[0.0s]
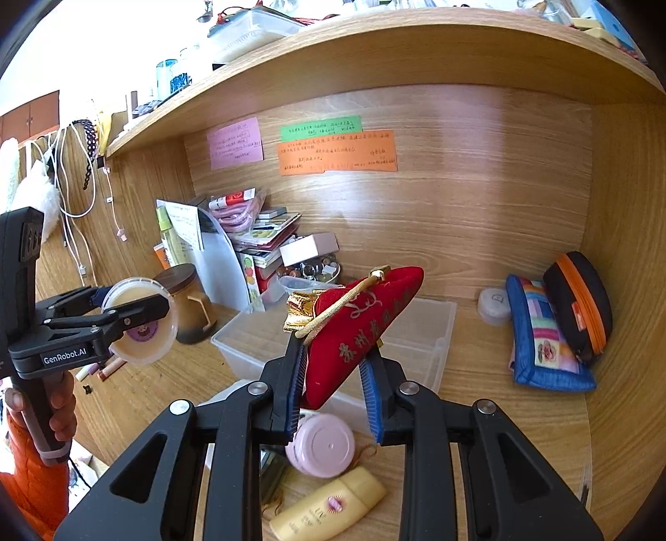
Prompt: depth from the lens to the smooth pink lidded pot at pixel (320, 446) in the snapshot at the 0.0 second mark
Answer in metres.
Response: The depth is 0.186 metres.

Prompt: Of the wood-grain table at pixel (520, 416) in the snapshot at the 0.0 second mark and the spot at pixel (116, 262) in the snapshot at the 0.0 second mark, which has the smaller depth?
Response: The wood-grain table at pixel (520, 416) in the snapshot at the 0.0 second mark, by the look of it.

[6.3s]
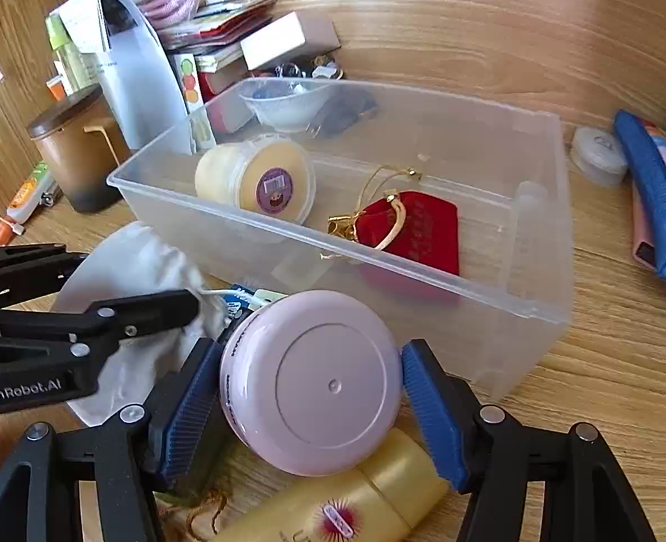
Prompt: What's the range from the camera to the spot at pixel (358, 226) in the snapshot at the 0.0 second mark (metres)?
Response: It's roughly 0.428 metres from the lens.

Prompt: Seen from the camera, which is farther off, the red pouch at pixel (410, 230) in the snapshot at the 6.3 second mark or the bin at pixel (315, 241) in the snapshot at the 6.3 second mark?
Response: The red pouch is farther.

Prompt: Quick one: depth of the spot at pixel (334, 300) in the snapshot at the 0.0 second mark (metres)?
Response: The camera is 0.110 metres from the spot at pixel (334, 300) in the snapshot at the 0.0 second mark.

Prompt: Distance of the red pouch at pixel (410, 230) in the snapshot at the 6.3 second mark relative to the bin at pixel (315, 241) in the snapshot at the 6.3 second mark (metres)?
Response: It's about 0.086 metres.

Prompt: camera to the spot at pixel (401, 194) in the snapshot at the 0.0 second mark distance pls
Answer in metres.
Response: The camera is 0.370 metres from the spot at pixel (401, 194) in the snapshot at the 0.0 second mark.

